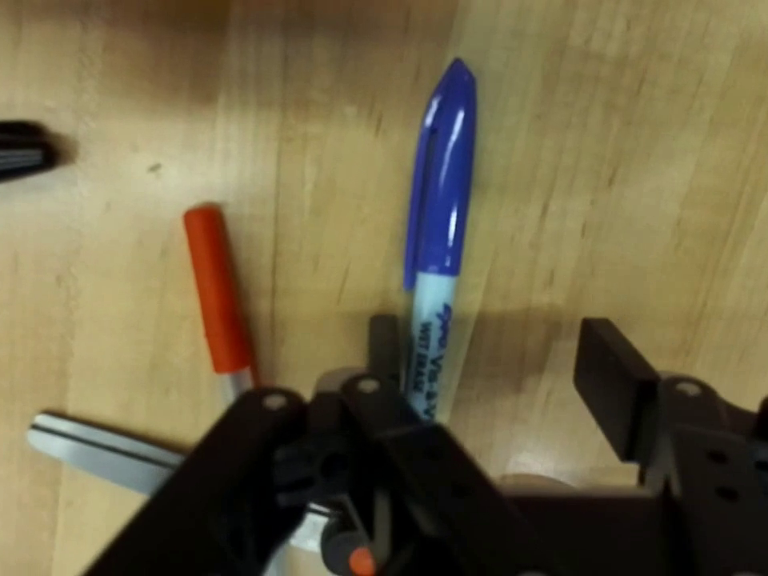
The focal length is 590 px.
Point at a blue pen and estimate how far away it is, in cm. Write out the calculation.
Pixel: (442, 178)
Edge pixels: (406, 235), (462, 241)
Span in pixels = √((462 - 406)² + (241 - 235)²) = 56 px
Actual span ≈ 1.5 cm
Depth = focal length × actual span / span in pixels = 590 × 1.5 / 56 = 15.8 cm
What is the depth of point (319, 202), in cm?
15.6
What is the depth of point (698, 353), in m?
0.19
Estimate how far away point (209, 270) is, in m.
0.15
